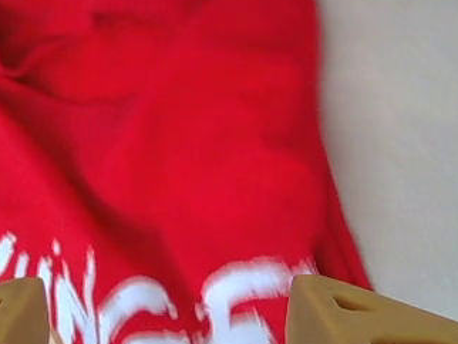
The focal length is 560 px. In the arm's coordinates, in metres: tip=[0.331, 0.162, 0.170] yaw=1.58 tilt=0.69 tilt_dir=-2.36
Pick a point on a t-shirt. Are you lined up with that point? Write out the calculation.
T-shirt: at (125, 91)
Spot straight below the gripper: (364, 183)
Error right in the picture ~ -0.107 m
Error up in the picture ~ 0.039 m
Picture right, in the arm's axes = (cos(yaw), sin(yaw)) = (cos(1.58), sin(1.58)) = (-0.009, 1.000)
Picture up, in the arm's axes = (-sin(yaw), cos(yaw)) = (-1.000, -0.009)
Move = error right * picture right + error up * picture up = -0.107 * (-0.009, 1.000) + 0.039 * (-1.000, -0.009) = (-0.038, -0.107) m
New position = tip + move = (0.331, 0.162) + (-0.038, -0.107) = (0.293, 0.055) m
Distance to move = sqrt((-0.038)**2 + (-0.107)**2) = 0.114 m
Lined up (within 0.02 m)? 0.114 >= 0.02, so no
